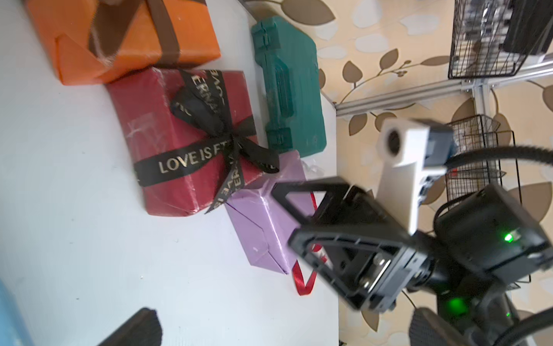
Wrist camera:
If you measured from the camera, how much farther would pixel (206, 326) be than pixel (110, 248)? Around 9.0 cm
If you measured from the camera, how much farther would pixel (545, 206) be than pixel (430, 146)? Around 39.3 cm
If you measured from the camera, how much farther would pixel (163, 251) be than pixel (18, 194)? Around 9.7 cm
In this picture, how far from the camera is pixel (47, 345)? Around 21.4 cm
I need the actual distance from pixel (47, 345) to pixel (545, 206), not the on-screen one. Around 93.7 cm
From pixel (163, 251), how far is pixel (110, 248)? Around 5.9 cm
